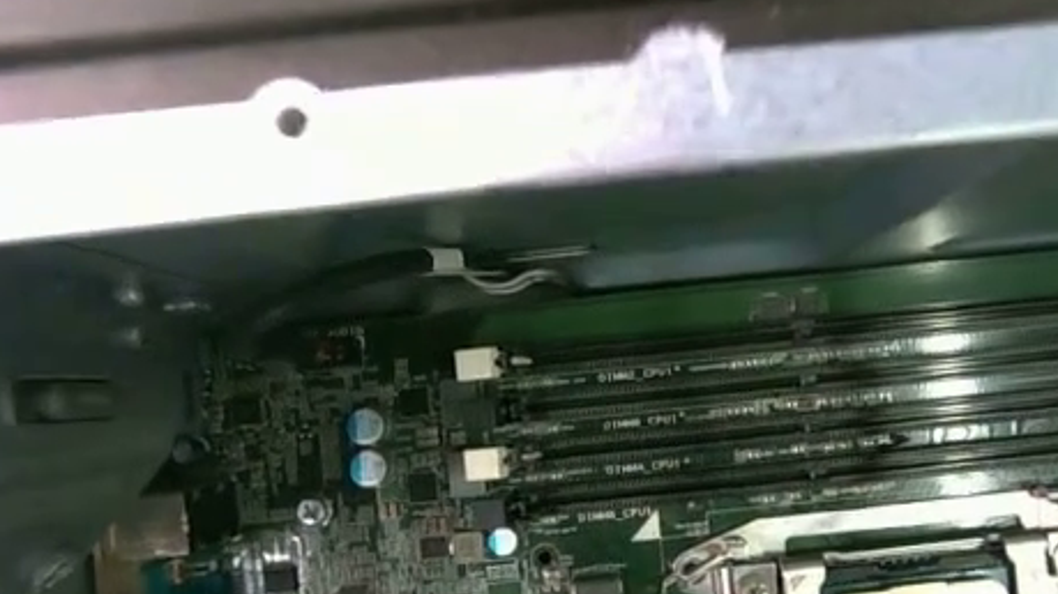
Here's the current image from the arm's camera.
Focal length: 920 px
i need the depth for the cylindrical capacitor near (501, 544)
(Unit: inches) 7.7
